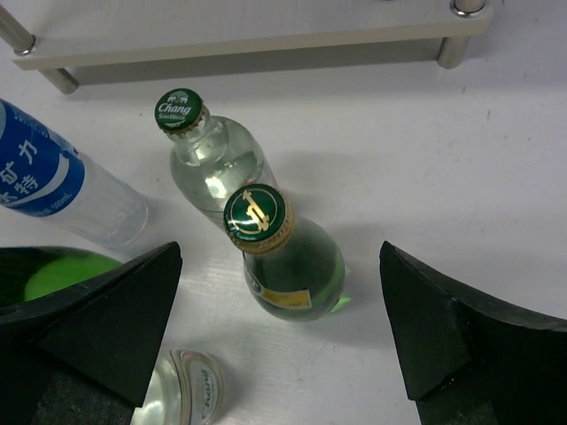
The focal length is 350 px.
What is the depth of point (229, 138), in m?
0.22
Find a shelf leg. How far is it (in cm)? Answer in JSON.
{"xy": [14, 34], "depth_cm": 36.3}
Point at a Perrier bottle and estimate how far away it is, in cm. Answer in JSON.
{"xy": [294, 263], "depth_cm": 17.2}
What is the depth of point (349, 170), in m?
0.34
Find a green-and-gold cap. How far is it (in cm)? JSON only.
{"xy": [259, 212], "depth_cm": 13.6}
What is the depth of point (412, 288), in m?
0.11
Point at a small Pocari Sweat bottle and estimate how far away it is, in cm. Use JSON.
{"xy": [50, 181], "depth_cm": 24.2}
